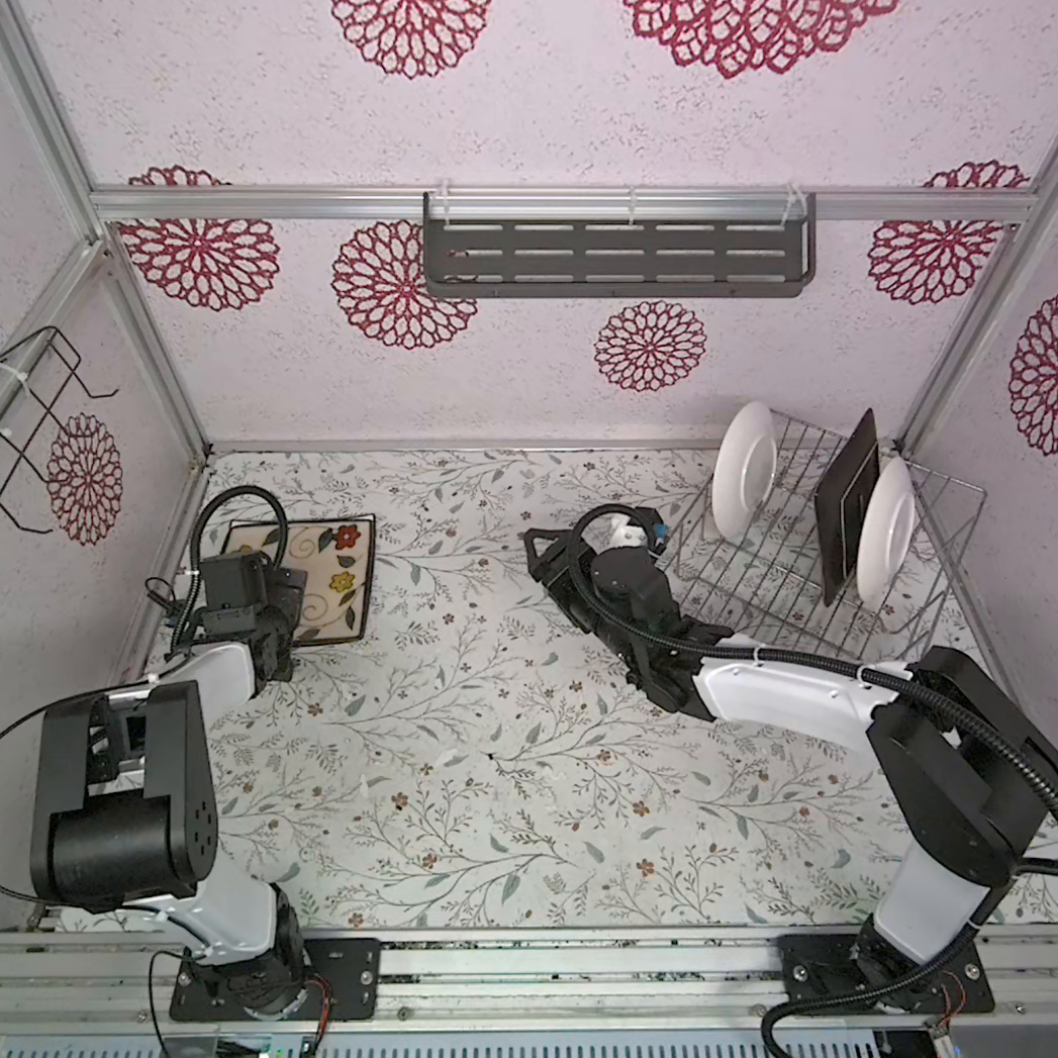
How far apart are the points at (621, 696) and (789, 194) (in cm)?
66.2
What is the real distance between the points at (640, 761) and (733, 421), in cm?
45.8
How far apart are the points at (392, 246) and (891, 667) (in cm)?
79.8
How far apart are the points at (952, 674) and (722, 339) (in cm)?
73.5
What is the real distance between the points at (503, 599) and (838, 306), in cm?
64.4
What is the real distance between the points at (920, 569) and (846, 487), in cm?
26.6
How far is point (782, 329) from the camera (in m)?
1.124
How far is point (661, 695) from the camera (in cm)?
67.7
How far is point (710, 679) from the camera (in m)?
0.634
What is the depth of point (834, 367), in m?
1.174
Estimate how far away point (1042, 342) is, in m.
0.981
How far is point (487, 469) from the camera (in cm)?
120.9
